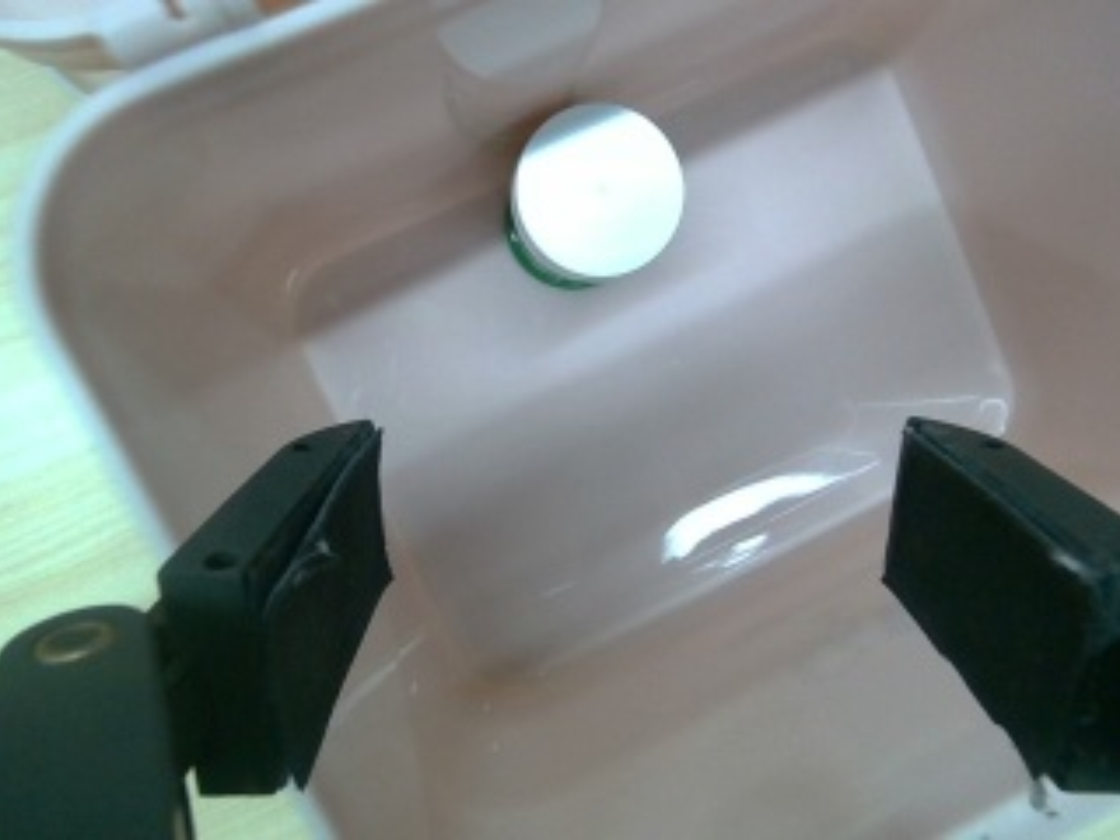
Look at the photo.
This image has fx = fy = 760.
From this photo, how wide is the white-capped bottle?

Approximately 41 mm

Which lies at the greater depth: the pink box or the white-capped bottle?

The pink box

